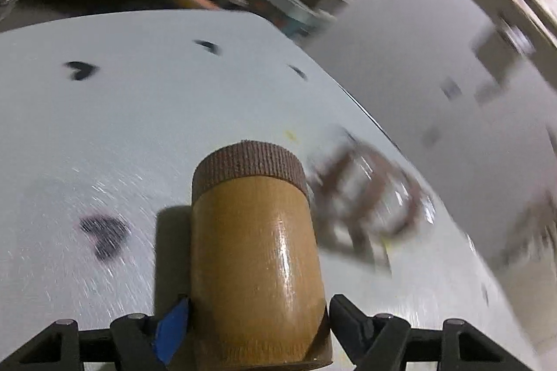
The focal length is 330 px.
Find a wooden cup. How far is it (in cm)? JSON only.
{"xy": [257, 292], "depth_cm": 13.2}
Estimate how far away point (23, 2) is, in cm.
47.9
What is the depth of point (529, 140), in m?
0.817
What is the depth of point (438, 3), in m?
0.759
